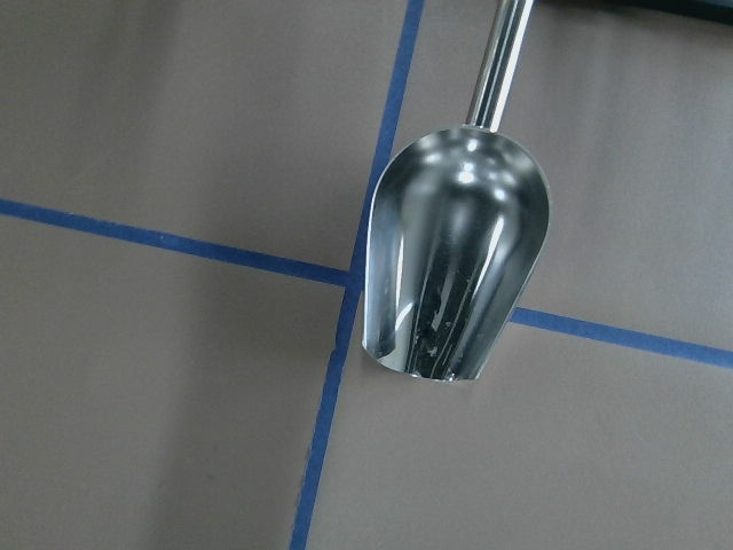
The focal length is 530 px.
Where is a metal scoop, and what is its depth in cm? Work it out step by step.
Position in the image: (459, 218)
Edge pixels: (381, 177), (547, 198)
Size in pixels = √((547 − 381)² + (198 − 177)²) = 167 px
Actual size ≈ 9.0 cm
Distance from the camera = focal length × actual size ÷ size in pixels = 530 × 9.0 ÷ 167 = 28.6 cm
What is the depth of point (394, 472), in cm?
32.8
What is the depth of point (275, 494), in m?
0.33
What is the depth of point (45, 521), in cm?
33.8
